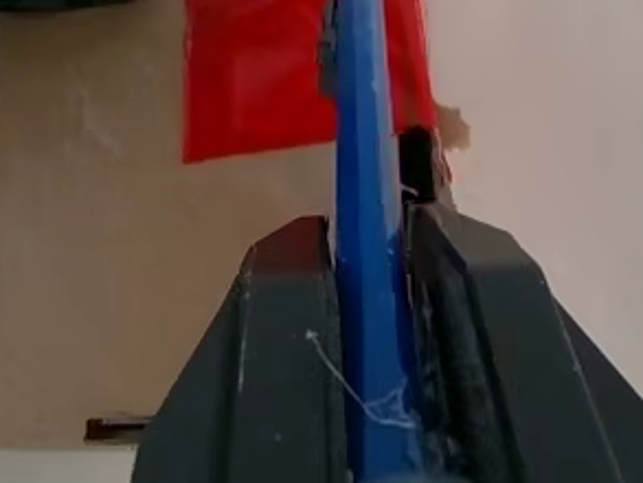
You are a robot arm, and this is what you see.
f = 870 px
<question>Is the distance from the camera to the point at (x=402, y=319) smaller than the distance from the camera to the point at (x=29, y=5)? Reply YES or NO.</question>
<answer>YES</answer>
<question>Which is farther away in this picture, the point at (x=314, y=288) or the point at (x=49, y=339)?</question>
<answer>point at (x=49, y=339)</answer>
<question>Could you figure out which of the point at (x=170, y=187) and the point at (x=622, y=12) is farther away?</question>
<answer>point at (x=622, y=12)</answer>
<question>Estimate the camera's range to the point at (x=51, y=172). Report lengths in inches.</question>
<answer>6.9</answer>
<question>Tell me how far it is between the point at (x=49, y=339) and the point at (x=622, y=12). Report lengths in inches.</question>
<answer>6.4</answer>
